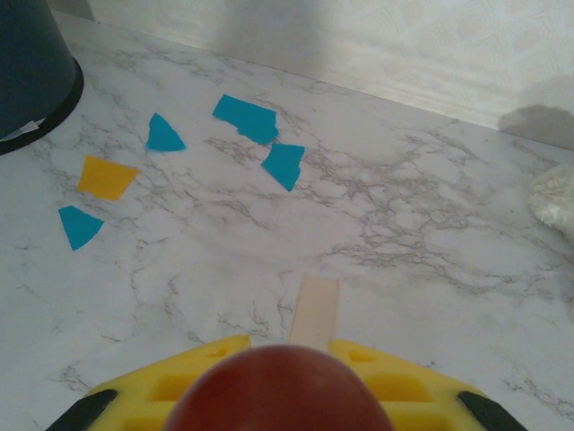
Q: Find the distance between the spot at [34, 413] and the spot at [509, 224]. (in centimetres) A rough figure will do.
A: 49
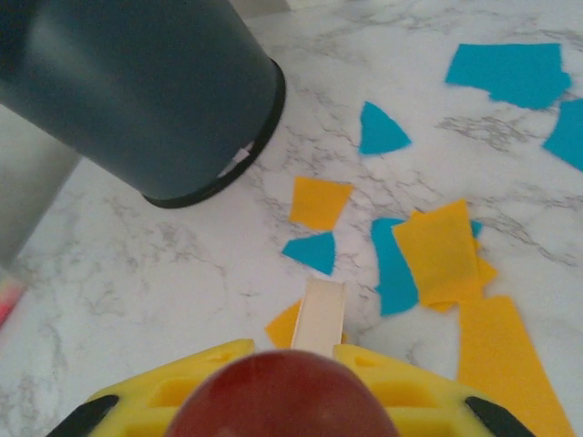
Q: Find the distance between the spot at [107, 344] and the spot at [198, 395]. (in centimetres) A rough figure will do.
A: 36
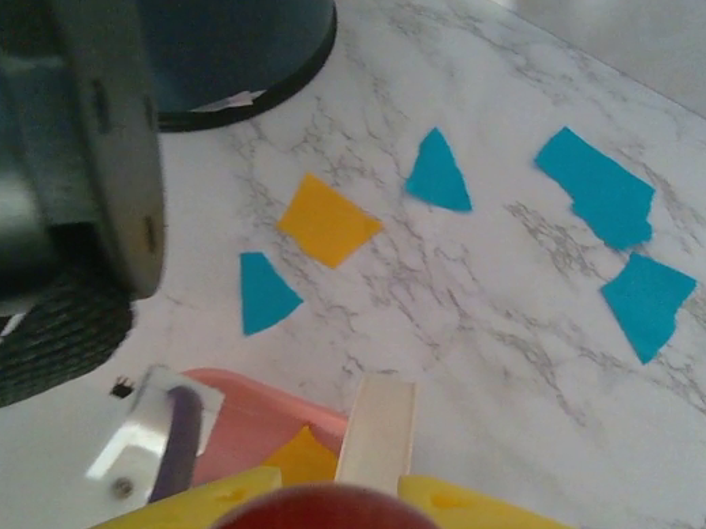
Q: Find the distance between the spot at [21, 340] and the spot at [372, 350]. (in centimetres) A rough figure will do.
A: 24
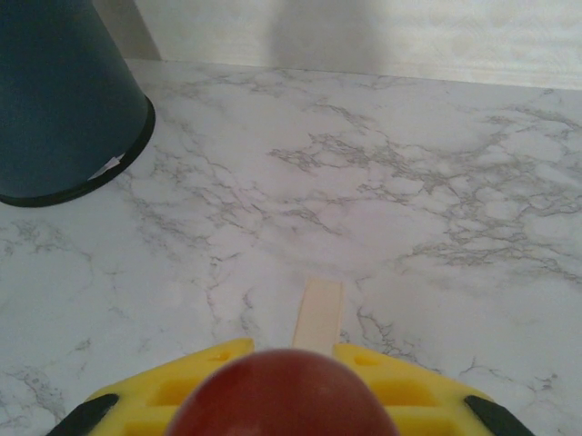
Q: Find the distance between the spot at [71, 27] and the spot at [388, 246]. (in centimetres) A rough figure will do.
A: 37
